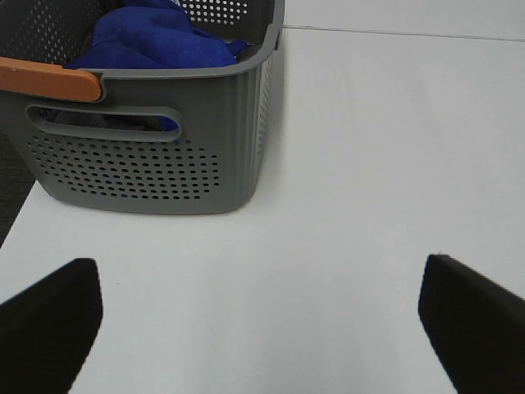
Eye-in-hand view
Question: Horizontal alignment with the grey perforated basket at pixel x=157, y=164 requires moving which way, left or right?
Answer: left

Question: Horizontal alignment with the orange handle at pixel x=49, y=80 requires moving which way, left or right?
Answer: left

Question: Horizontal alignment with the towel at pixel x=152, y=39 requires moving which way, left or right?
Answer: left

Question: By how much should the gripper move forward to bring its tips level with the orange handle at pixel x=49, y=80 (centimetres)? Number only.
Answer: 18.7

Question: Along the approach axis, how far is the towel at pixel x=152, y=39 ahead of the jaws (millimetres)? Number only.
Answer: 397

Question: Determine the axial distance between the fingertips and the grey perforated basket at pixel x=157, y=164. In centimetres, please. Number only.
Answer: 24.4

